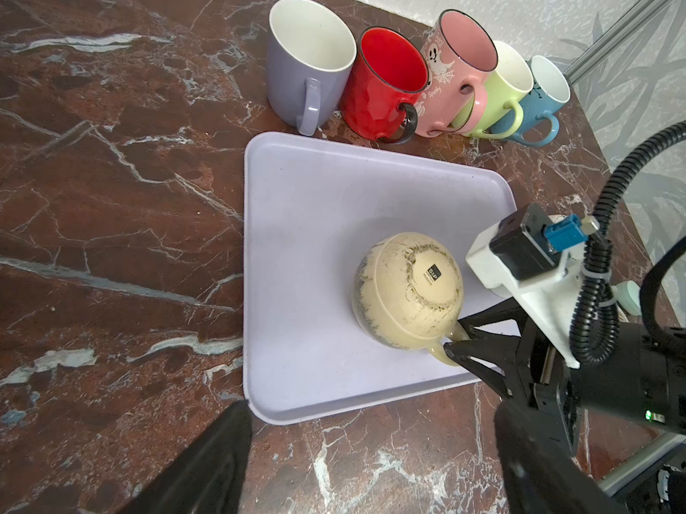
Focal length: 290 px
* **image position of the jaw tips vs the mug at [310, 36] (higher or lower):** Lower.
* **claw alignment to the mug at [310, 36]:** Left by 2.7 inches, up by 5.6 inches.
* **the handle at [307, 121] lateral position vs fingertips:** Left by 2.6 inches.
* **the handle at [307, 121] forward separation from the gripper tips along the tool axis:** 10.0 inches.
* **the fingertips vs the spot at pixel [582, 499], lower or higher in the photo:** Higher.
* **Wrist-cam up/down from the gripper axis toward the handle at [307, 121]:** Up.
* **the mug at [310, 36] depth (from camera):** 12.5 inches.
